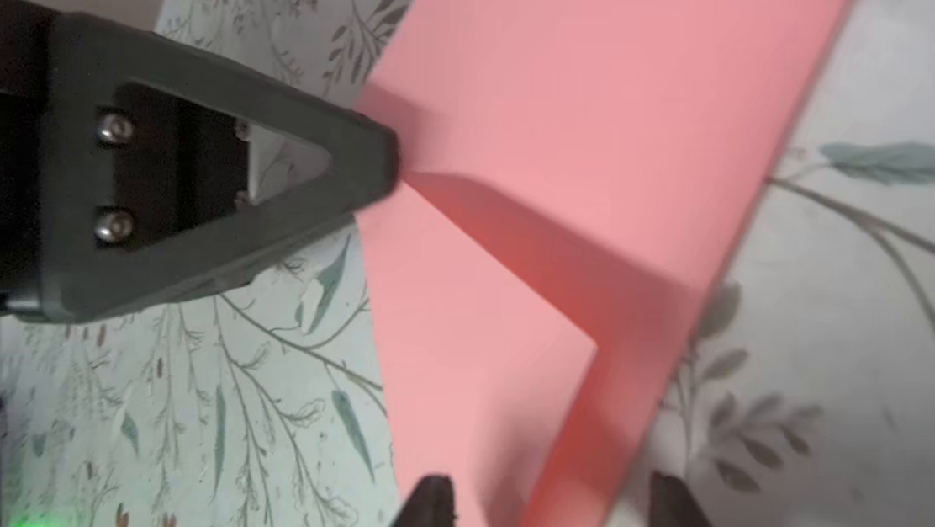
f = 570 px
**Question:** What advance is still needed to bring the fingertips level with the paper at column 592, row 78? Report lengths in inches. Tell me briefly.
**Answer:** Roughly 2.4 inches ahead of the tips.

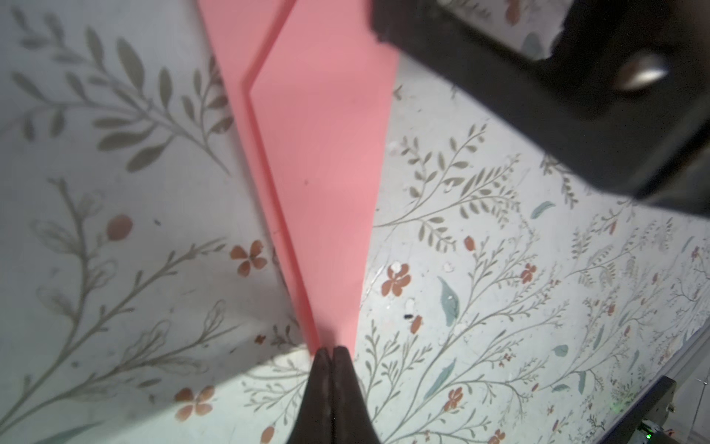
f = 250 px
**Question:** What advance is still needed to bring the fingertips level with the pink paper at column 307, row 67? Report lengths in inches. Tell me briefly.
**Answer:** Roughly 1.2 inches ahead of the tips.

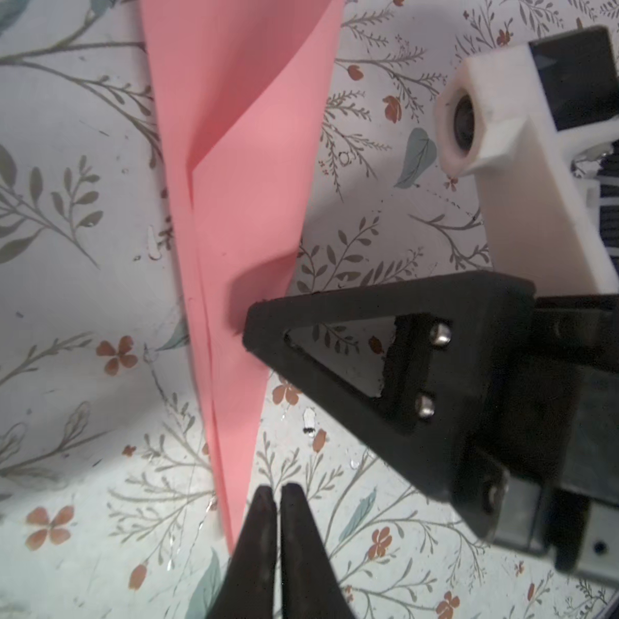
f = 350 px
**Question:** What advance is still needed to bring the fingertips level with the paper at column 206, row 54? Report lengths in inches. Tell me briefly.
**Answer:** Roughly 3.4 inches ahead of the tips.

